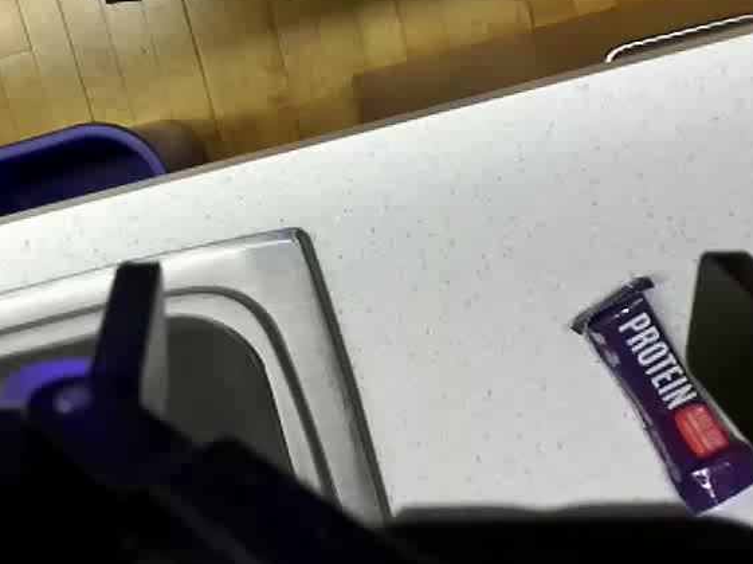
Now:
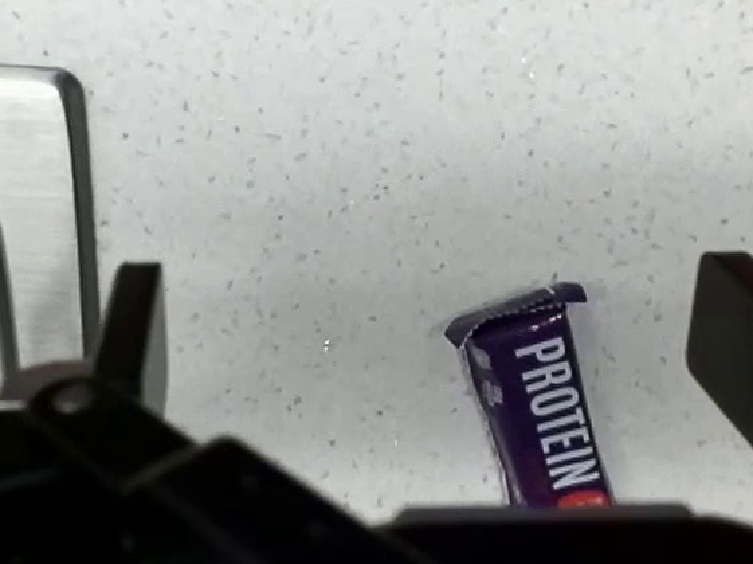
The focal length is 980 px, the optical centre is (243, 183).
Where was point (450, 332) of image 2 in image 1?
[574, 326]
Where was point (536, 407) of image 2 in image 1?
[642, 359]
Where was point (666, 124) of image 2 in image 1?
[674, 164]
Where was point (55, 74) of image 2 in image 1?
[291, 231]
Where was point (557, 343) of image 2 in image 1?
[644, 316]
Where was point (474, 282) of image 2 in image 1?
[581, 291]
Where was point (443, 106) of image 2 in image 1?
[531, 189]
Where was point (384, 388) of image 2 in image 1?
[543, 372]
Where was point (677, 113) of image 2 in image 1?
[679, 156]
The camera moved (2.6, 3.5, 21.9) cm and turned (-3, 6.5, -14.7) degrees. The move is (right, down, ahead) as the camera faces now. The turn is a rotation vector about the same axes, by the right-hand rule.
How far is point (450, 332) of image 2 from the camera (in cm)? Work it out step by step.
Same point in image 1: (574, 326)
Lens distortion: small
With the camera's turn undone = (574, 326) rotated by (3, -6.5, 14.7) degrees = (415, 333)
Parallax in x = 415 - 450 = -35 px
Pixels from centre = 415 - 243 = 172 px
Depth = (focal length × move right - pixels from centre × move ahead) / parallax = (980 × 2.6 - 172 × 21.9) / (-35) = (2548 - 3766.8) / (-35) = -1218.8 / (-35) = 34.8 cm
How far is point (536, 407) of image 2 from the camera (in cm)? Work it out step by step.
Same point in image 1: (642, 359)
Lens distortion: small
With the camera's turn undone = (642, 359) rotated by (3, -6.5, 14.7) degrees = (468, 379)
Parallax in x = 468 - 536 = -68 px
Pixels from centre = 468 - 243 = 225 px
Depth = (focal length × move right - pixels from centre × move ahead) / parallax = (980 × 2.6 - 225 × 21.9) / (-68) = (2548 - 4927.5) / (-68) = -2379.5 / (-68) = 35.0 cm
